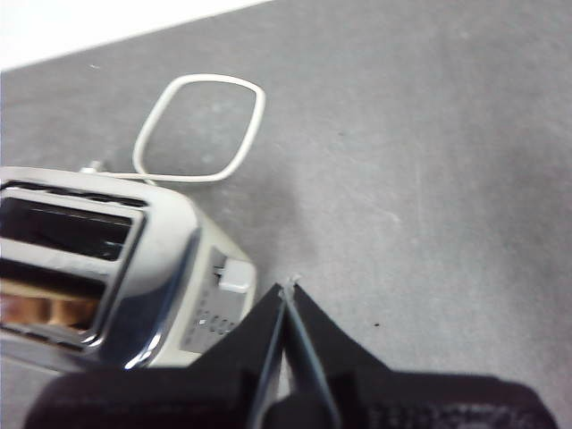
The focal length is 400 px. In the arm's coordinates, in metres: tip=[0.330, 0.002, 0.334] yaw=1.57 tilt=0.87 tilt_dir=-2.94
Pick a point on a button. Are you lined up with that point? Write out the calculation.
Button: pixel (234, 275)
Where the gripper would land if lowered straight down: (357, 379)
Offset right in the image ≈ -0.088 m
Offset up in the image ≈ 0.068 m
Image right, in the arm's axes = (cos(yaw), sin(yaw)) = (cos(1.57), sin(1.57)) = (0.001, 1.000)
Image up, in the arm's axes = (-sin(yaw), cos(yaw)) = (-1.000, 0.001)
Move = offset right × image right + offset up × image up = -0.088 × (0.001, 1.000) + 0.068 × (-1.000, 0.001) = (-0.068, -0.088) m
New position = tip + move = (0.330, 0.002) + (-0.068, -0.088) = (0.262, -0.086) m
Distance to move = √((-0.068)² + (-0.088)²) = 0.111 m
Lined up (within 0.02 m)? 0.111 ≥ 0.02, so no
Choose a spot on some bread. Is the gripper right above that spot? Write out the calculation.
Bread: pixel (45, 311)
Where the gripper would land if lowered straight down: (357, 379)
Offset right in the image ≈ -0.198 m
Offset up in the image ≈ 0.026 m
Image right, in the arm's axes = (cos(yaw), sin(yaw)) = (cos(1.57), sin(1.57)) = (0.001, 1.000)
Image up, in the arm's axes = (-sin(yaw), cos(yaw)) = (-1.000, 0.001)
Move = offset right × image right + offset up × image up = -0.198 × (0.001, 1.000) + 0.026 × (-1.000, 0.001) = (-0.026, -0.198) m
New position = tip + move = (0.330, 0.002) + (-0.026, -0.198) = (0.304, -0.196) m
Distance to move = √((-0.026)² + (-0.198)²) = 0.200 m
Lined up (within 0.02 m)? 0.200 ≥ 0.02, so no
